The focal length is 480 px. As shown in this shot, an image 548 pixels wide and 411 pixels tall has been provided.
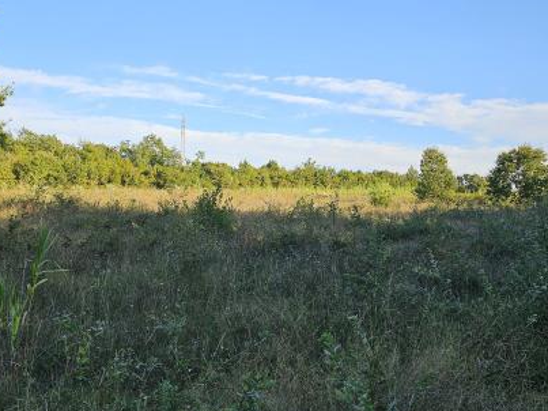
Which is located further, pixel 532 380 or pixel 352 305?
pixel 352 305

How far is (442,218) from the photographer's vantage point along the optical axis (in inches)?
385

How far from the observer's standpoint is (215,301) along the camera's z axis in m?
4.88

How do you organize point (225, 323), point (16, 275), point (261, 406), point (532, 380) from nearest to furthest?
point (261, 406) → point (532, 380) → point (225, 323) → point (16, 275)

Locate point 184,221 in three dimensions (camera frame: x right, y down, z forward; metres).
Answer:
(-1.56, 0.26, 8.41)

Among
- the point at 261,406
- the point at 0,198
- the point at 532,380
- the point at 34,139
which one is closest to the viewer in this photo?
the point at 261,406

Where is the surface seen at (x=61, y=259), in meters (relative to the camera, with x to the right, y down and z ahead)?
(-2.72, 0.68, 6.25)

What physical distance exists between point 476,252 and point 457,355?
12.8 feet

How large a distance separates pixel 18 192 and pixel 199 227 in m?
7.50

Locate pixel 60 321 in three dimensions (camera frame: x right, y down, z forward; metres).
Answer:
(-1.56, 0.84, 3.59)

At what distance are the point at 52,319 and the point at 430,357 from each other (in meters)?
3.02

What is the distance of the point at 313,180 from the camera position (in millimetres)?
29276

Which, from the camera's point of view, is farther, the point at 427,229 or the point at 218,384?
the point at 427,229

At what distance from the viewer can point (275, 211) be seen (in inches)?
415

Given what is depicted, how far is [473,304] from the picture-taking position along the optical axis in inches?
174

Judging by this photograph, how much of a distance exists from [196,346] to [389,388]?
62.7 inches

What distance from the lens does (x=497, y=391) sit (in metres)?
3.08

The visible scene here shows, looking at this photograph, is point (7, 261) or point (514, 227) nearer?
point (7, 261)

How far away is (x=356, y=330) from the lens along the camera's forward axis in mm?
3608

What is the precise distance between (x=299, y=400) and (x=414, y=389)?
0.66m

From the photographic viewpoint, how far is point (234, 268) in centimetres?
570

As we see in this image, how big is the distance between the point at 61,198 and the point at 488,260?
336 inches

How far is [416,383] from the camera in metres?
2.83
